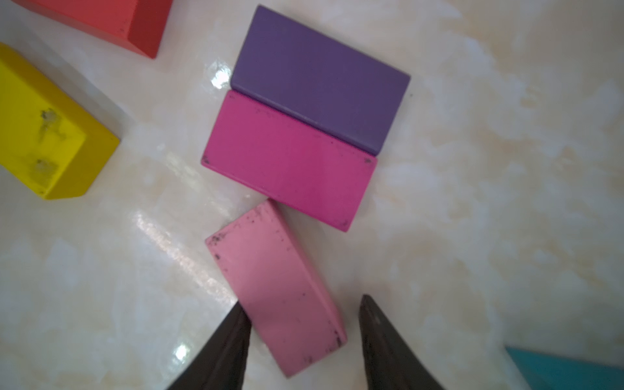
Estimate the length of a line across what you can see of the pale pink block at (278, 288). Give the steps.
Actual size: about 6.0 cm
Edge pixels: (236, 219), (321, 358)
Size in pixels = sqrt((321 - 236)^2 + (358 - 219)^2) = 163 px
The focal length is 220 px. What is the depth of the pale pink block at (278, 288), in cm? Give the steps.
Depth = focal length * actual size / size in pixels = 220 * 6.0 / 163 = 8.1 cm
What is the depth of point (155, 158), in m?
0.10
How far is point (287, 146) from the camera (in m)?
0.08
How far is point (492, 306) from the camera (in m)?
0.10
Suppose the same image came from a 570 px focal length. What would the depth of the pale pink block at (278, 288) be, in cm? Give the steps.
Depth = focal length * actual size / size in pixels = 570 * 6.0 / 163 = 21.0 cm
